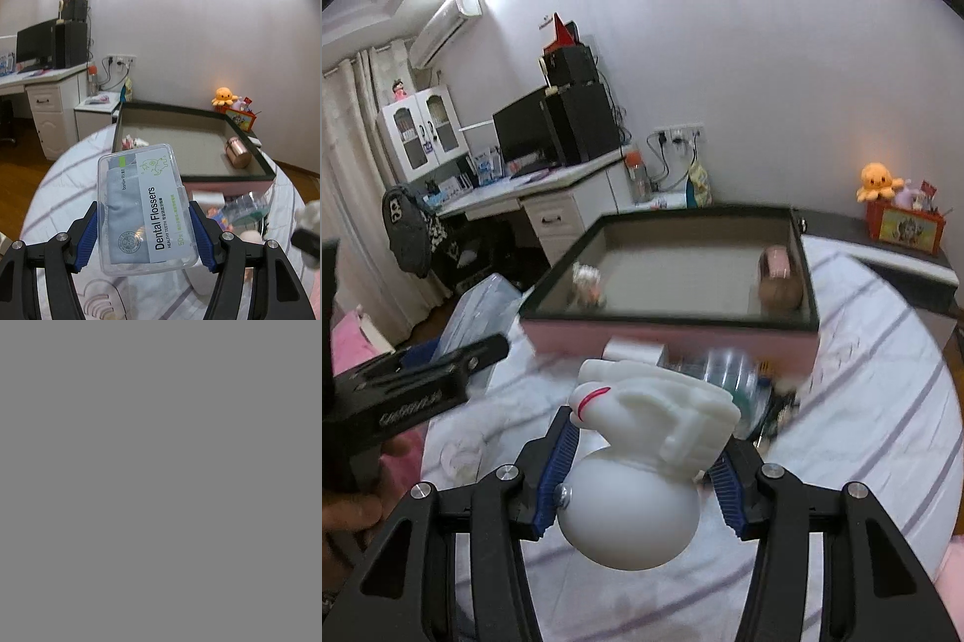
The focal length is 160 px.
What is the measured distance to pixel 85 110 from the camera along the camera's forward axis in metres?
1.046

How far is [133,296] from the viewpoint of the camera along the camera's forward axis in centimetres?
12.8

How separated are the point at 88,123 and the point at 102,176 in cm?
114.8

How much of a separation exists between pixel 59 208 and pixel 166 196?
17.4 cm

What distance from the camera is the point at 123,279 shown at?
0.462 ft

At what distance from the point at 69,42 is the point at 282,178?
1.330 m

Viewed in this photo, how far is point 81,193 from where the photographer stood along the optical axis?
217 millimetres

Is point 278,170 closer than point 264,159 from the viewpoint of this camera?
No

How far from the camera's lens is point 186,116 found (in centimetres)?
39.9

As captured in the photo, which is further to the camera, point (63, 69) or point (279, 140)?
point (279, 140)

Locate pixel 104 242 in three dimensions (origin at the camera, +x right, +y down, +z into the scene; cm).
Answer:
(-3.2, 5.1, 8.6)

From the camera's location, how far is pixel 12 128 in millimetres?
1191

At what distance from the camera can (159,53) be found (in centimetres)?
110.6

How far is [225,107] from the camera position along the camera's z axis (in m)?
1.147

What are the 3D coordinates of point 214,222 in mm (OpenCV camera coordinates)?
(33, 37, 89)

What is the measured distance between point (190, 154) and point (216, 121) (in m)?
0.156

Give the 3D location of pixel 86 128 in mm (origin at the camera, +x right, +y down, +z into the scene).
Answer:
(-559, -243, 1145)

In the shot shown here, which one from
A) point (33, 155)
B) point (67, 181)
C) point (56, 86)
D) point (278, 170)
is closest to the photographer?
point (67, 181)

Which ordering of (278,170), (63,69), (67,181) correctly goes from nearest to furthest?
(67,181)
(278,170)
(63,69)

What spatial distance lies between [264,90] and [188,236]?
161.8 centimetres

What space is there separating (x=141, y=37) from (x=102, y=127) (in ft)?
2.593

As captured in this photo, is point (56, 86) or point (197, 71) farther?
point (197, 71)

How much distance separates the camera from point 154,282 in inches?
5.68
